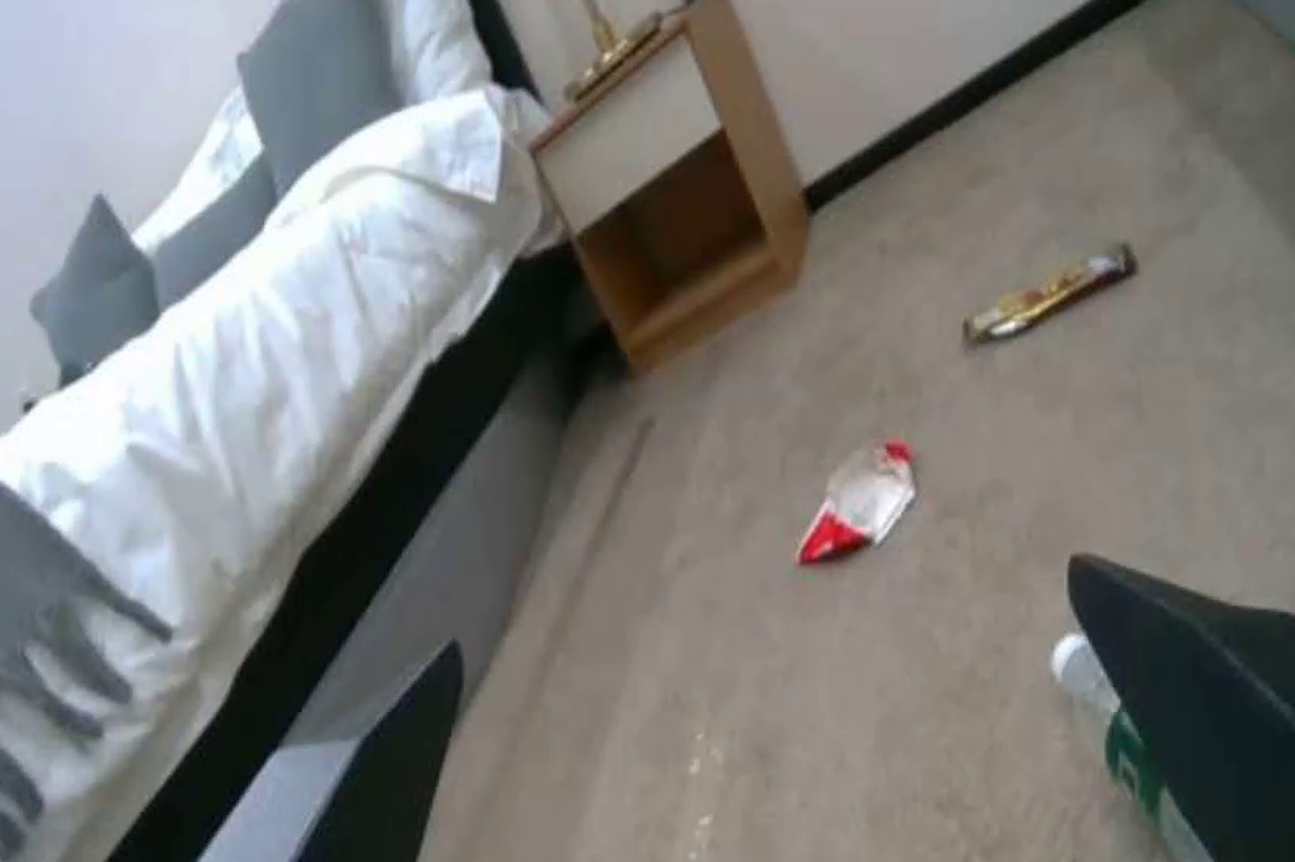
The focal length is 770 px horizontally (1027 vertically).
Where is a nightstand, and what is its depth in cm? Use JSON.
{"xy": [731, 213], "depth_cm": 178.6}
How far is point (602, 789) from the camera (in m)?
0.839
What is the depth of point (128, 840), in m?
0.743
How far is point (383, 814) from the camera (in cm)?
10.3
